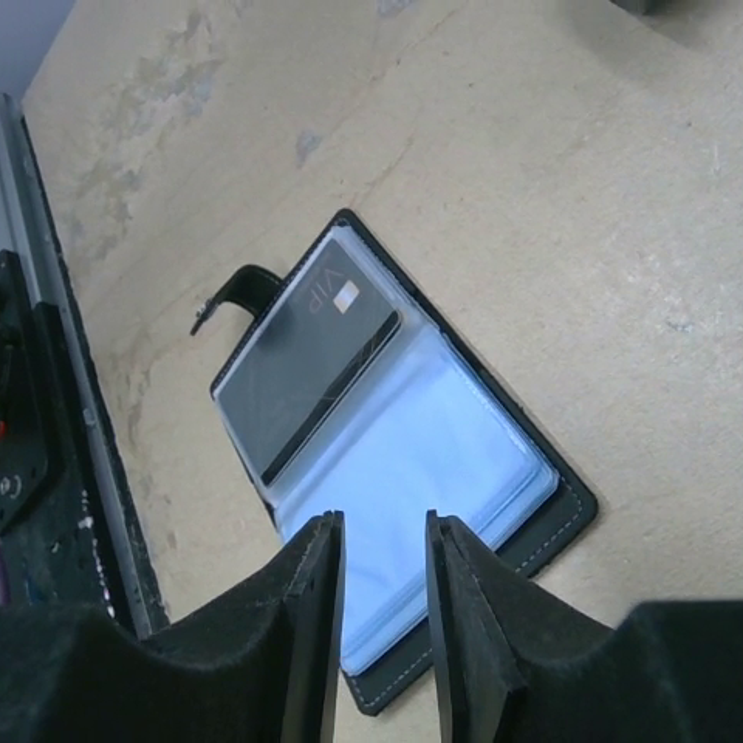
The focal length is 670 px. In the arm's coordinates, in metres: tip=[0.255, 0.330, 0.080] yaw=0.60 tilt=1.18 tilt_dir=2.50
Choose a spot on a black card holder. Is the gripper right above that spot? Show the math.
Black card holder: pixel (558, 522)
Spot straight below the gripper: (516, 513)
Offset right in the image ≈ 0.010 m
Offset up in the image ≈ -0.003 m
Image right, in the arm's axes = (cos(yaw), sin(yaw)) = (cos(0.60), sin(0.60)) = (0.825, 0.565)
Image up, in the arm's axes = (-sin(yaw), cos(yaw)) = (-0.565, 0.825)
Move = offset right * image right + offset up * image up = 0.010 * (0.825, 0.565) + (-0.003) * (-0.565, 0.825) = (0.010, 0.003) m
Goal = tip + move = (0.255, 0.330) + (0.010, 0.003) = (0.265, 0.333) m
Length of the move = sqrt(0.010^2 + 0.003^2) = 0.010 m
Lined up (within 0.02 m)? 0.010 < 0.02, so yes
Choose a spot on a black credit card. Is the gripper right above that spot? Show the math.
Black credit card: pixel (330, 328)
Spot straight below the gripper: (516, 513)
Offset right in the image ≈ -0.072 m
Offset up in the image ≈ 0.070 m
Image right, in the arm's axes = (cos(yaw), sin(yaw)) = (cos(0.60), sin(0.60)) = (0.825, 0.565)
Image up, in the arm's axes = (-sin(yaw), cos(yaw)) = (-0.565, 0.825)
Move = offset right * image right + offset up * image up = -0.072 * (0.825, 0.565) + 0.070 * (-0.565, 0.825) = (-0.099, 0.017) m
Goal = tip + move = (0.255, 0.330) + (-0.099, 0.017) = (0.156, 0.347) m
Length of the move = sqrt((-0.099)^2 + 0.017^2) = 0.100 m
Lined up (within 0.02 m)? 0.100 >= 0.02, so no
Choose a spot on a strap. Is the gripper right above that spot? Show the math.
Strap: pixel (253, 287)
Spot straight below the gripper: (516, 513)
Offset right in the image ≈ -0.119 m
Offset up in the image ≈ 0.099 m
Image right, in the arm's axes = (cos(yaw), sin(yaw)) = (cos(0.60), sin(0.60)) = (0.825, 0.565)
Image up, in the arm's axes = (-sin(yaw), cos(yaw)) = (-0.565, 0.825)
Move = offset right * image right + offset up * image up = -0.119 * (0.825, 0.565) + 0.099 * (-0.565, 0.825) = (-0.154, 0.014) m
Goal = tip + move = (0.255, 0.330) + (-0.154, 0.014) = (0.101, 0.344) m
Length of the move = sqrt((-0.154)^2 + 0.014^2) = 0.155 m
Lined up (within 0.02 m)? 0.155 >= 0.02, so no
